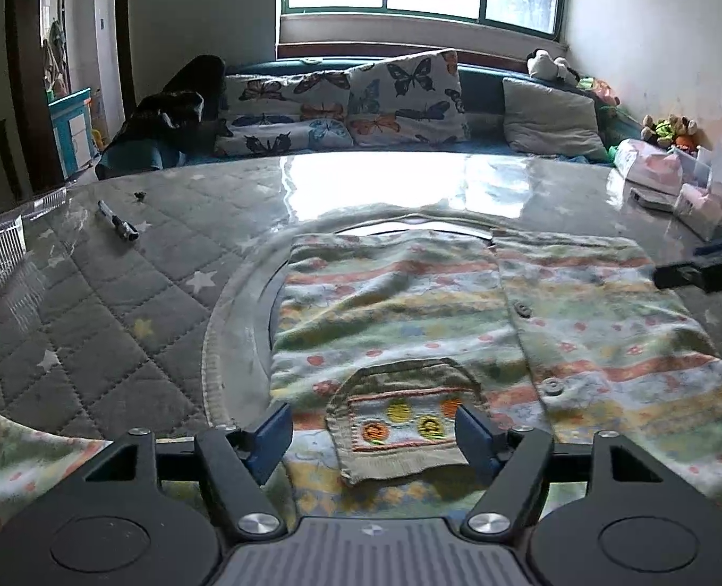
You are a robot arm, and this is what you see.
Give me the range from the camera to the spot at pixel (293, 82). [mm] 1580 mm.
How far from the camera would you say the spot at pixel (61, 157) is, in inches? 89.2 in.
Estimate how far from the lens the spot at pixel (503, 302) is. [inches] 10.3 in.
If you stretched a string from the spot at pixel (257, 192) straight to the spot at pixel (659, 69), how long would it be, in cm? 242.3 cm.
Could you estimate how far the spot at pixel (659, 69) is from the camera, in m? 1.498 m.
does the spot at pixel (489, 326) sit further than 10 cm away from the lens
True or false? True.
